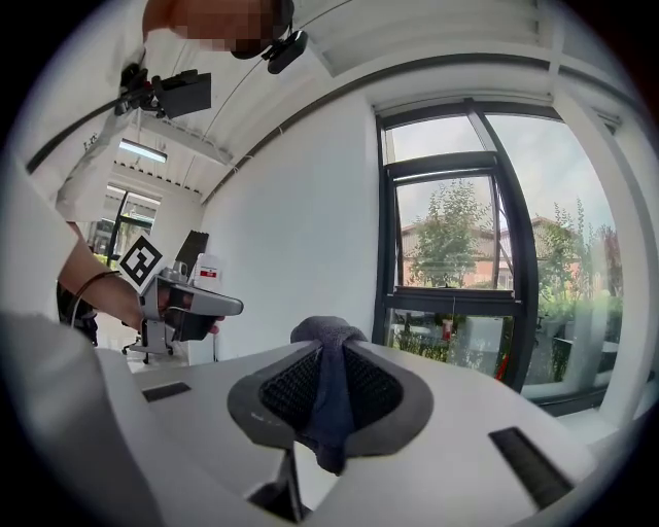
The depth of the cloth at (325, 340) is 10.1 centimetres.
The camera is separated from the point at (333, 159) by 86.5 centimetres.
The distance between the camera and the point at (353, 257) comes out to 68.2 centimetres.
